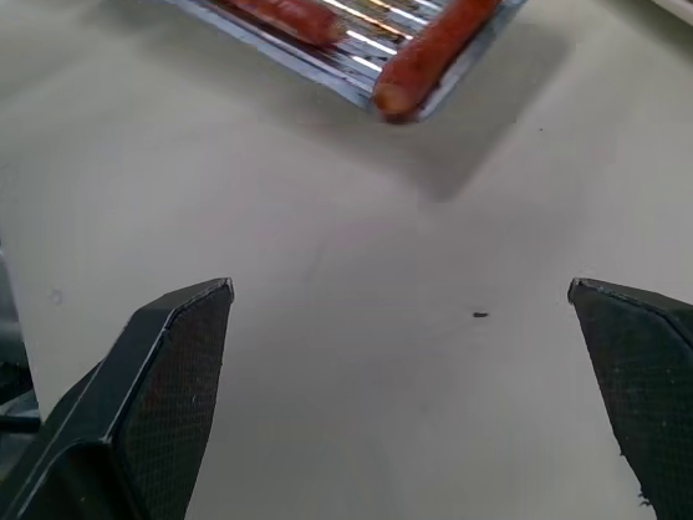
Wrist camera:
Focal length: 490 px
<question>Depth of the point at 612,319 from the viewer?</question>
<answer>8.9cm</answer>
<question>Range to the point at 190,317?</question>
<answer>7.8cm</answer>
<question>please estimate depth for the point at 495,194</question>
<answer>22.3cm</answer>
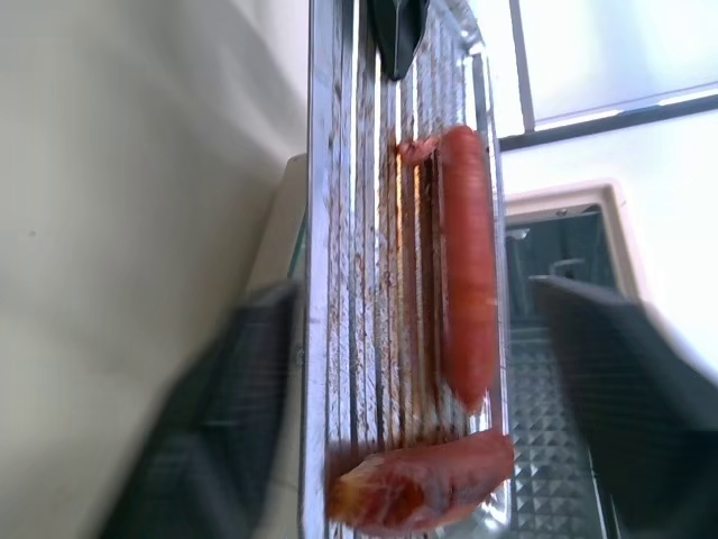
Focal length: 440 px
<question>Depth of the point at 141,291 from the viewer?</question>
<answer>16.9cm</answer>
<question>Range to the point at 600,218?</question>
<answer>31.2cm</answer>
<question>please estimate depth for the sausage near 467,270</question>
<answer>16.5cm</answer>
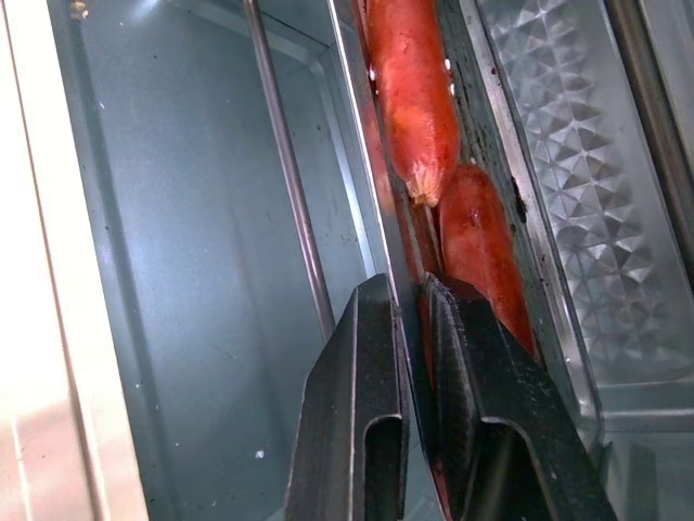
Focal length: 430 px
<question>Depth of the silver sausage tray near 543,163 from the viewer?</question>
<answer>19.7cm</answer>
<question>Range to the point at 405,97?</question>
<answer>10.7cm</answer>
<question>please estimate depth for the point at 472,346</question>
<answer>6.9cm</answer>
